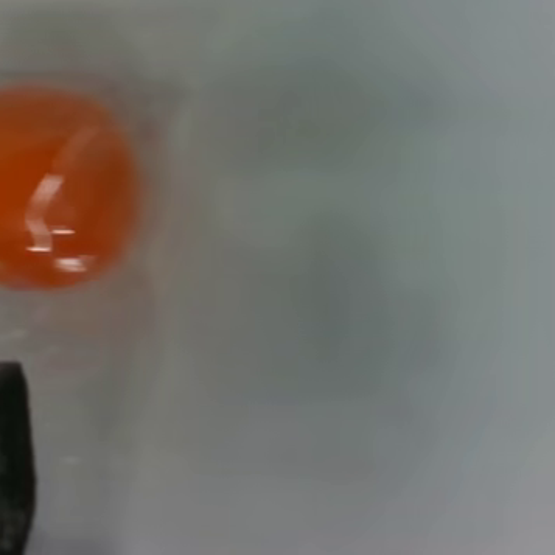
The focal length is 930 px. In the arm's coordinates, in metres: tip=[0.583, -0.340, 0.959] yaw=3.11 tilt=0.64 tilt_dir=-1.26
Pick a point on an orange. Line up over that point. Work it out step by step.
Orange: at (30, 185)
Where the gripper would land: (462, 399)
Error right in the image ≈ -0.141 m
Error up in the image ≈ 0.075 m
Image right, in the arm's axes = (cos(yaw), sin(yaw)) = (cos(3.11), sin(3.11)) = (-1.000, 0.032)
Image up, in the arm's axes = (-sin(yaw), cos(yaw)) = (-0.032, -1.000)
Move = error right × image right + error up × image up = -0.141 × (-1.000, 0.032) + 0.075 × (-0.032, -1.000) = (0.139, -0.080) m
New position = tip + move = (0.583, -0.340) + (0.139, -0.080) = (0.722, -0.420) m
Distance to move = √(0.139² + (-0.080)²) = 0.160 m
Lined up to begin with (within 0.02 m)? 0.160 ≥ 0.02, so no
